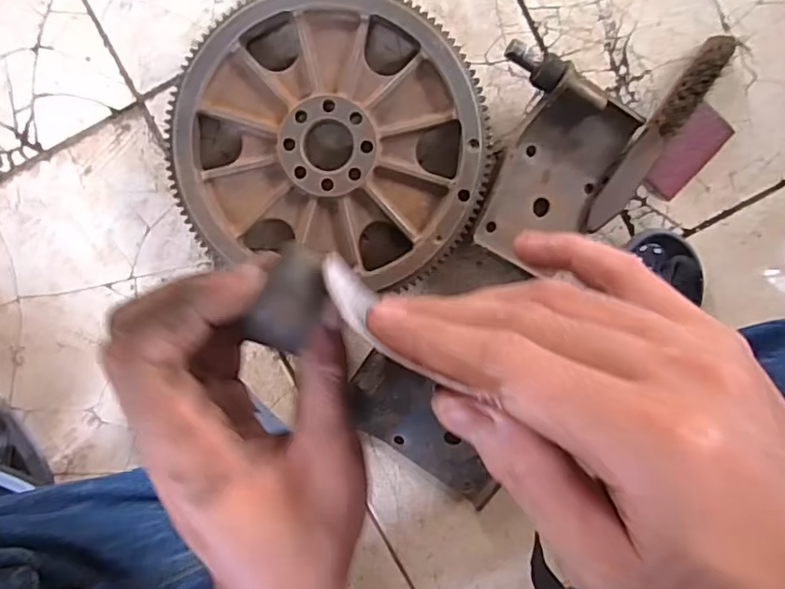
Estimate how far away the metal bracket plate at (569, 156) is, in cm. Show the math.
Edge pixels: (580, 74), (479, 246)
True size across the view ~ 20.9 cm
Size in the image = sqrt((580 - 479)**2 + (246 - 74)**2) = 199 px
Focal length ~ 570 px
Distance = focal length * true size / size in the image = 570 * 20.9 / 199 = 59.9 cm
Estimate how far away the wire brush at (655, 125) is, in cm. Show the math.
Edge pixels: (730, 36), (586, 231)
True size across the view ~ 25.6 cm
Size in the image = sqrt((730 - 586)**2 + (231 - 36)**2) = 242 px
Distance = focal length * true size / size in the image = 570 * 25.6 / 242 = 60.3 cm
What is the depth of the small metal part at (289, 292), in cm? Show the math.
Edge pixels: (318, 252), (265, 346)
True size across the view ~ 3.3 cm
Size in the image = sqrt((318 - 265)**2 + (346 - 252)**2) = 108 px
Distance = focal length * true size / size in the image = 570 * 3.3 / 108 = 17.4 cm
